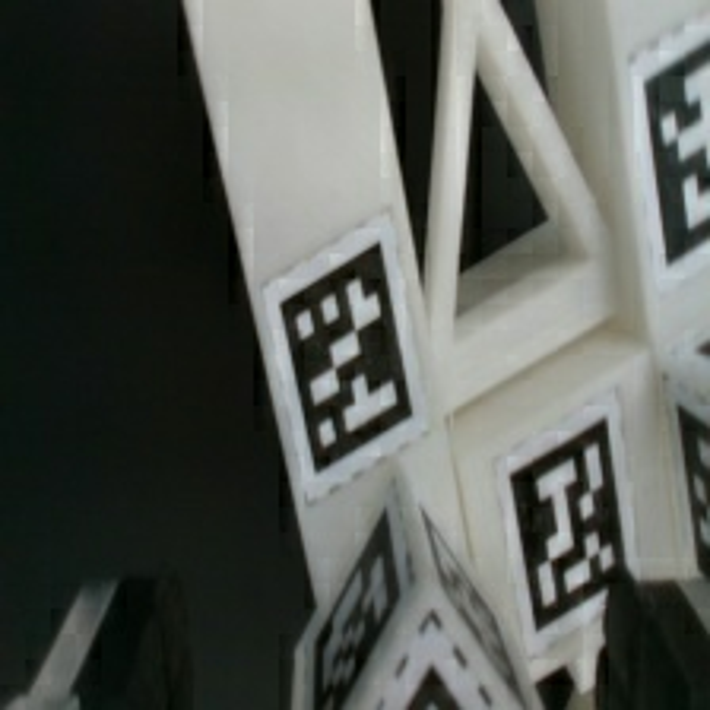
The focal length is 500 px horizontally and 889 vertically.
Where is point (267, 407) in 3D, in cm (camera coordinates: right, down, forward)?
(-3.5, 1.2, 19.0)

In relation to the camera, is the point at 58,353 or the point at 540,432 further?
the point at 58,353

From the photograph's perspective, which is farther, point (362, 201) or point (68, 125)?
point (68, 125)

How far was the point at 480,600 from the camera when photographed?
0.302 ft

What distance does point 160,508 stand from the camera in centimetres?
19.3

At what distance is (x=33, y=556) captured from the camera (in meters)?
0.190

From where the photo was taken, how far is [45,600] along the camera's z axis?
0.192 m

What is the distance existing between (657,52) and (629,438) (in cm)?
4.2

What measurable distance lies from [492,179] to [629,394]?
0.300 ft

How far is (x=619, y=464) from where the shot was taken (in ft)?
0.333

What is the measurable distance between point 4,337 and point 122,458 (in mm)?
48

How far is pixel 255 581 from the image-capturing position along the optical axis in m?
0.198

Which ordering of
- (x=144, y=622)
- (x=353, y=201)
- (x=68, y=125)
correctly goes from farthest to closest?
(x=68, y=125), (x=353, y=201), (x=144, y=622)

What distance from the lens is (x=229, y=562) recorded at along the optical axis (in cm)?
19.7

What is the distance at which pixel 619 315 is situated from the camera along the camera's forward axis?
106 millimetres

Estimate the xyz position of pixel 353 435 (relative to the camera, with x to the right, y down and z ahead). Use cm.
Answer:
(-0.1, 1.0, 9.8)

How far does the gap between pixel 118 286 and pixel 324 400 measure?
11.9 cm

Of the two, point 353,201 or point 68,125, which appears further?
point 68,125

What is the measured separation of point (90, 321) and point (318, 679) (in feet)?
0.454

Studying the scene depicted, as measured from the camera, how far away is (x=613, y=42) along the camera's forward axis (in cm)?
9.4

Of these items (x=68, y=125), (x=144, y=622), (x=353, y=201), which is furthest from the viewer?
(x=68, y=125)

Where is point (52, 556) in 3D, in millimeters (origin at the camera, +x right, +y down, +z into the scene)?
(-117, 44, 191)

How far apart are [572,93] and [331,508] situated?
0.244ft
